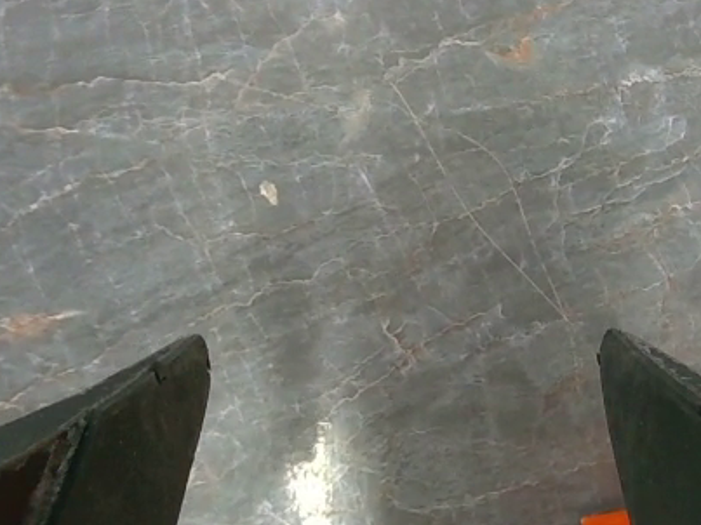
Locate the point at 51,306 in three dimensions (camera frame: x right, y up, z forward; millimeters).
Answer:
(-124, -19, 295)

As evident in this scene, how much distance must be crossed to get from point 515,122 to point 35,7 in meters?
0.219

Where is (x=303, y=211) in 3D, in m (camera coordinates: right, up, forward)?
(-0.019, 0.022, 0.296)

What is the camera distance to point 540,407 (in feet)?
0.915

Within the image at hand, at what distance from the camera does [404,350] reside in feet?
0.935

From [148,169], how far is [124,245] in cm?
3.4

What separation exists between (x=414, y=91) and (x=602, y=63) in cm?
8.6

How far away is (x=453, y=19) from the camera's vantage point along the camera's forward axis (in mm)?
305

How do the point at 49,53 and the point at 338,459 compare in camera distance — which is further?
the point at 49,53

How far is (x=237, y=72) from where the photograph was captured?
12.05 inches

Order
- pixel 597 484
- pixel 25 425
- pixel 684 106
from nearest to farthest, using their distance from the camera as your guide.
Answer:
pixel 25 425
pixel 597 484
pixel 684 106

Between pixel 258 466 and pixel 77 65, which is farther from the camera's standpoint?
pixel 77 65

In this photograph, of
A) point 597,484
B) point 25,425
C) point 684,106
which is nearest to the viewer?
point 25,425

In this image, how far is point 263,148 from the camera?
0.986 feet

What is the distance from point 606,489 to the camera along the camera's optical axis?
0.897ft

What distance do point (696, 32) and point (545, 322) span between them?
15.3 cm

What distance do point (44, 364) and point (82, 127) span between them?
0.102m

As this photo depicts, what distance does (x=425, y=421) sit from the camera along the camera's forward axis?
28.0cm

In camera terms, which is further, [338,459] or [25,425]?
[338,459]

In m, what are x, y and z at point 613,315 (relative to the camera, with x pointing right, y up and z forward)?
(0.112, -0.023, 0.283)

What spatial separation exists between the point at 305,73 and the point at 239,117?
0.114ft

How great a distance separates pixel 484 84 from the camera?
30.0cm

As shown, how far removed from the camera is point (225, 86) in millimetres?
305
